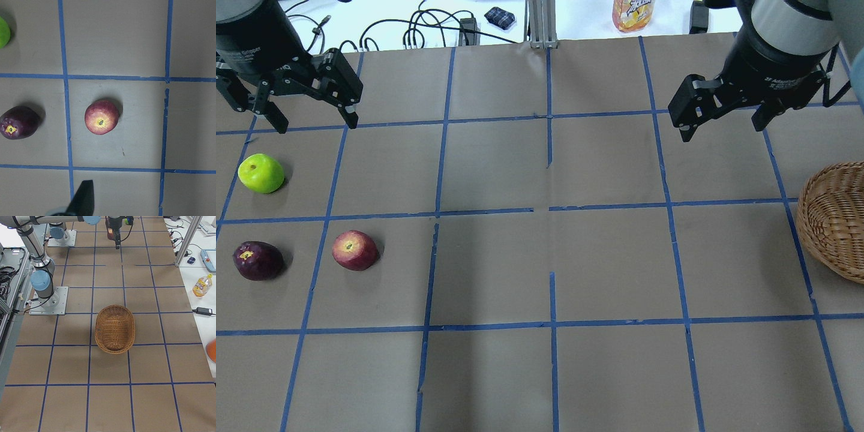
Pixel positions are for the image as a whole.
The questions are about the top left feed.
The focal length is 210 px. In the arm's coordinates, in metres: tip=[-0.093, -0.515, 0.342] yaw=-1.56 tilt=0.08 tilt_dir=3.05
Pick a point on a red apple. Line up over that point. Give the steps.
Red apple: at (101, 123)
Going straight down, the gripper lands at: (147, 104)
Gap right in the image ≈ -0.100 m
Gap up in the image ≈ -0.029 m
Image right, in the arm's axes = (cos(yaw), sin(yaw)) = (cos(-1.56), sin(-1.56)) = (0.011, -1.000)
Image up, in the arm's axes = (-sin(yaw), cos(yaw)) = (1.000, 0.011)
Move = gap right * image right + gap up * image up = -0.100 * (0.011, -1.000) + (-0.029) * (1.000, 0.011) = (-0.030, 0.100) m
Target = tip + move = (-0.093, -0.515) + (-0.030, 0.100) = (-0.123, -0.415) m
Distance to move = sqrt((-0.030)^2 + 0.100^2) = 0.104 m
Lined up before the move (within 0.02 m)? 0.104 >= 0.02, so no
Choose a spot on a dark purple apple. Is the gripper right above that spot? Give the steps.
Dark purple apple: at (18, 123)
Going straight down, the gripper lands at: (147, 104)
Gap right in the image ≈ -0.274 m
Gap up in the image ≈ -0.022 m
Image right, in the arm's axes = (cos(yaw), sin(yaw)) = (cos(-1.56), sin(-1.56)) = (0.011, -1.000)
Image up, in the arm's axes = (-sin(yaw), cos(yaw)) = (1.000, 0.011)
Move = gap right * image right + gap up * image up = -0.274 * (0.011, -1.000) + (-0.022) * (1.000, 0.011) = (-0.025, 0.274) m
Target = tip + move = (-0.093, -0.515) + (-0.025, 0.274) = (-0.118, -0.241) m
Distance to move = sqrt((-0.025)^2 + 0.274^2) = 0.275 m
Lined up (within 0.02 m)? 0.275 >= 0.02, so no
